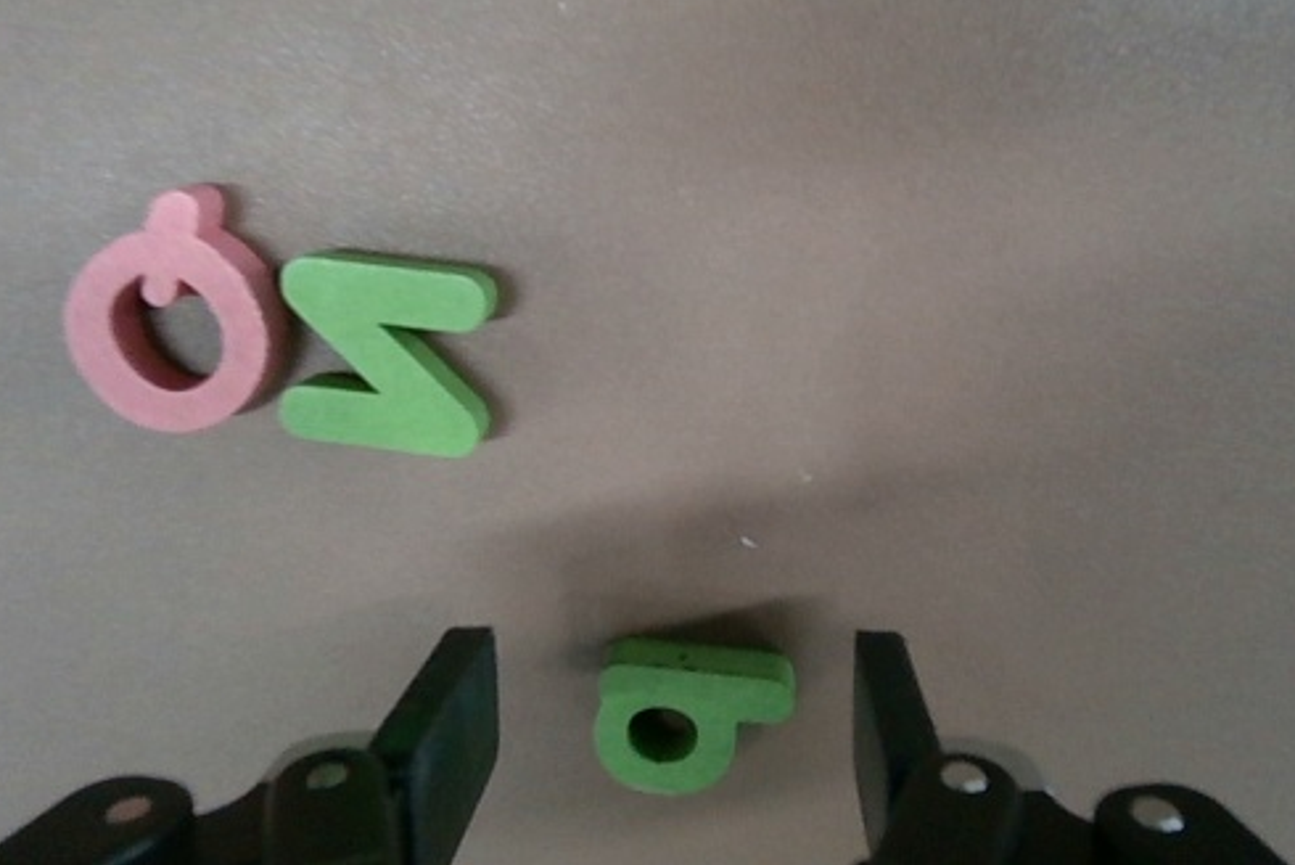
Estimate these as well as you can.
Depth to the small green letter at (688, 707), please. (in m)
About 0.169 m from the camera.
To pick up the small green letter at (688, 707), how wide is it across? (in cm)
About 2.9 cm, judging by the image.
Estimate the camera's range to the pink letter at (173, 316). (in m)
0.167 m, roughly.
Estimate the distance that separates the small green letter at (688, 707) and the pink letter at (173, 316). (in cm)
It comes to 10.6 cm.
